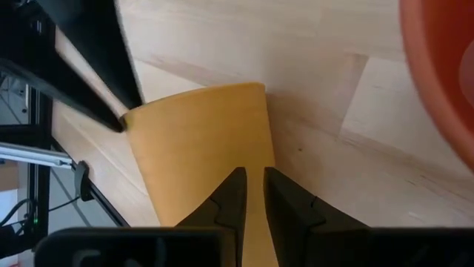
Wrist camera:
how far do I still have to push forward to be even with the point at (444,81)
Reply in plain English.

The point at (444,81) is 0.9 cm ahead.

Must the end effector translate rightward to align with the point at (444,81)? Return a boolean.

True

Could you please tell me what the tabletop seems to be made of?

Light-coloured wood, or a wood-look material.

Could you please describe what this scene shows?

A wrist or gripper camera looks down at a pale wooden surface, with dark gripper fingers at the bottom edge. A flat, orange-tan piece lies in the middle, and part of a rounded red object shows at the right. Another pair of dark, finger-like parts reaches in from the upper left, with some blurry equipment and cables at the left edge.

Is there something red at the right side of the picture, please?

Yes, there is.

